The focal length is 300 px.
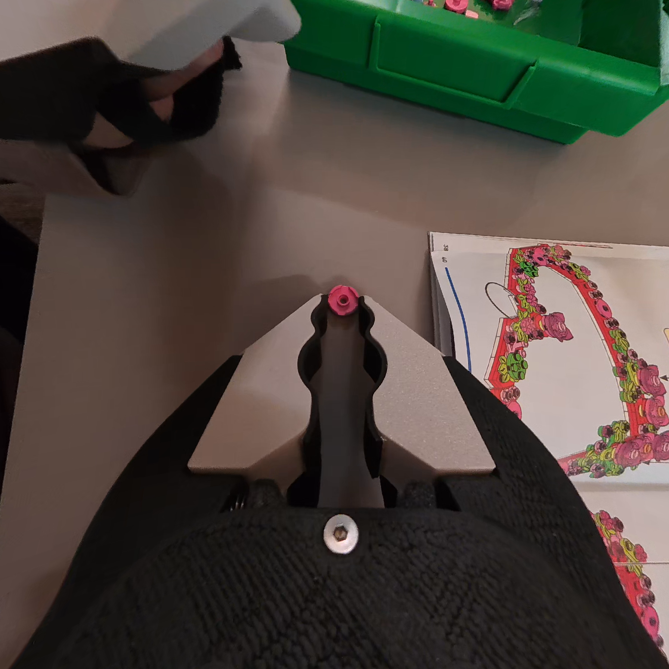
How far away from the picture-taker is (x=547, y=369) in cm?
13.1

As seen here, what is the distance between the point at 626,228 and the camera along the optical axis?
0.172m

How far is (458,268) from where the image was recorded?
0.155 m

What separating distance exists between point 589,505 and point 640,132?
23.4 centimetres

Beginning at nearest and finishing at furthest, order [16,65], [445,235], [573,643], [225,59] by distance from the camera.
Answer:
[573,643] → [16,65] → [225,59] → [445,235]

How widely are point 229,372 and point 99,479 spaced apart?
0.097m

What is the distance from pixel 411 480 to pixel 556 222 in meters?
0.183

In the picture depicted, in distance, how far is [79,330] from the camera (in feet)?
0.486

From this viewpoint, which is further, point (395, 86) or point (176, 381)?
point (395, 86)

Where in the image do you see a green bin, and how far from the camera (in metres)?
(451, 56), 0.139 metres

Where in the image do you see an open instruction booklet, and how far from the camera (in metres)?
(567, 355), 0.134 metres

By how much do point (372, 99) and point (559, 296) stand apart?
162 mm

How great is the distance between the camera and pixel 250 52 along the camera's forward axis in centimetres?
18.8

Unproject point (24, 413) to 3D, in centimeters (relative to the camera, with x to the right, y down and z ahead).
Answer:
(-13.7, 3.4, 14.0)

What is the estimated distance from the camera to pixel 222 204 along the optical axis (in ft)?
0.542

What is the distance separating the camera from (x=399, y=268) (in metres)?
0.162

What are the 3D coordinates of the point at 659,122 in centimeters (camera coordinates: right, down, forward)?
(21.9, -14.3, 19.0)

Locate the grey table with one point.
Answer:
[257, 199]

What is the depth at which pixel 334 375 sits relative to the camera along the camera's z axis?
0.149 m

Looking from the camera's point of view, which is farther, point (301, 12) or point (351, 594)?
point (301, 12)
